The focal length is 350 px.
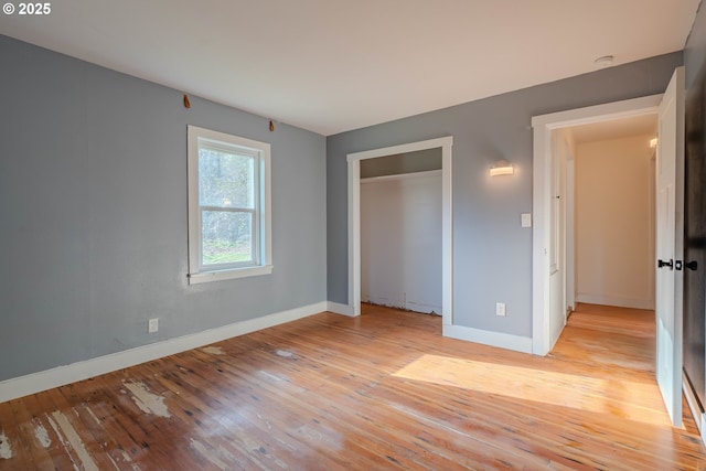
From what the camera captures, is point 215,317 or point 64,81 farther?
point 215,317

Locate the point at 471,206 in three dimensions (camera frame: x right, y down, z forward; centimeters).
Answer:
(125, -30, 365)

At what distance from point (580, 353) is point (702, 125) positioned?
2130 millimetres

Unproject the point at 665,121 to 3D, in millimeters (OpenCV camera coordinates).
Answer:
(2083, -757, 2312)

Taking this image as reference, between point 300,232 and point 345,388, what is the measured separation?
2437mm

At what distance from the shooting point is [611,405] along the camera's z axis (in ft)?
7.58

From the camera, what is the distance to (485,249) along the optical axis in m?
3.57

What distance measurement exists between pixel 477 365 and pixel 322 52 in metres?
2.86

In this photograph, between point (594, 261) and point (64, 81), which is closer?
point (64, 81)

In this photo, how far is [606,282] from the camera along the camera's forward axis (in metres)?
5.37

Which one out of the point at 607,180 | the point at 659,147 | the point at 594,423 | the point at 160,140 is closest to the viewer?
the point at 594,423

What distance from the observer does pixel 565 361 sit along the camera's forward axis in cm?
309

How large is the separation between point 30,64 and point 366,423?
3384 millimetres

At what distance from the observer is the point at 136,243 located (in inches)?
120

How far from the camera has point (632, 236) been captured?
16.9 feet

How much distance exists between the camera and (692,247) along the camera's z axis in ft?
7.52

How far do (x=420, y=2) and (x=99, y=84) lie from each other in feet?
8.45

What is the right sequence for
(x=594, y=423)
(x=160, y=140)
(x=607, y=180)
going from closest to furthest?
(x=594, y=423) → (x=160, y=140) → (x=607, y=180)

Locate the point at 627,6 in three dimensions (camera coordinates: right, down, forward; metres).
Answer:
(1.64, -1.37, 2.08)

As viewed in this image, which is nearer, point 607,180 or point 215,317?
point 215,317

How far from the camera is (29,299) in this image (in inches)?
98.0

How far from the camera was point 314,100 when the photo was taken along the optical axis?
360cm

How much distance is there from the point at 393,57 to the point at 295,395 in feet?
8.68
